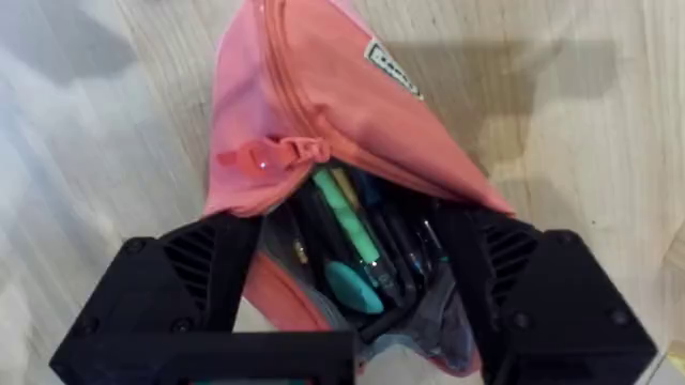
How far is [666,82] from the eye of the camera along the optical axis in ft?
0.709

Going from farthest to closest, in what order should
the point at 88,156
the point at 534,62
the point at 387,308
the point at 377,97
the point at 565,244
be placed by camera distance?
the point at 88,156 > the point at 387,308 > the point at 534,62 > the point at 377,97 > the point at 565,244

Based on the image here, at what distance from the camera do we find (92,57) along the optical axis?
0.790ft

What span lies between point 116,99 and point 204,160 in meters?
0.066

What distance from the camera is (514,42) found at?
21.6cm

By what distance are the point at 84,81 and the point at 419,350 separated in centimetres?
26.8

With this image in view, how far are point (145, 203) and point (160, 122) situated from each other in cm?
6.0

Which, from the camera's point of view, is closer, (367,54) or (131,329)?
(131,329)

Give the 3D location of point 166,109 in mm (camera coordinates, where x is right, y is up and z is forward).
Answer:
(-114, 49, 247)

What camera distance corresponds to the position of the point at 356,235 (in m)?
0.221

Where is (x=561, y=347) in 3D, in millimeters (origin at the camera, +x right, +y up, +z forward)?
(54, -40, 98)

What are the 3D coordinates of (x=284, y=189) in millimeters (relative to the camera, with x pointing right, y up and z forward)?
(-32, -1, 198)

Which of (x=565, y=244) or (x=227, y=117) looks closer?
(x=565, y=244)

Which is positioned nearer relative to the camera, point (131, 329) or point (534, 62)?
point (131, 329)

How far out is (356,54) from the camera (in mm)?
202

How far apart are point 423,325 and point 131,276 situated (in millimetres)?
170

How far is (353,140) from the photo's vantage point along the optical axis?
0.189 meters

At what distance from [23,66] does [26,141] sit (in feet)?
0.163

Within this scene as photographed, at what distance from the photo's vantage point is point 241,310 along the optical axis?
0.967 ft

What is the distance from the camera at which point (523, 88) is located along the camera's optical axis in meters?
0.223

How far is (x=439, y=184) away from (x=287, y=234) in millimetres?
104

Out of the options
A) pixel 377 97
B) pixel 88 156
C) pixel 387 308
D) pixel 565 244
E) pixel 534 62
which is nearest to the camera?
pixel 565 244

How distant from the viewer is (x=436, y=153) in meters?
0.184
